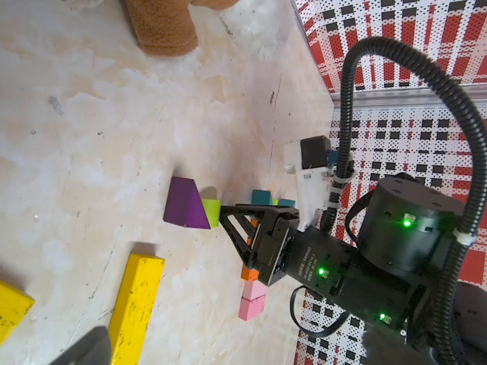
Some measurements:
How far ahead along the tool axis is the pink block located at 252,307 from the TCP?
around 0.224 m

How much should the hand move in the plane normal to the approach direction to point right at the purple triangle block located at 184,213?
left by 0.047 m; down by 0.037 m

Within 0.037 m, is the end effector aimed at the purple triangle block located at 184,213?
no

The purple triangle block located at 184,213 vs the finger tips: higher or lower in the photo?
higher

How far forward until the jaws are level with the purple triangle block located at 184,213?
around 0.145 m

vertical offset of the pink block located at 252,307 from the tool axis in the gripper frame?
down by 0.243 m

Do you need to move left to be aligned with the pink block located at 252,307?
no

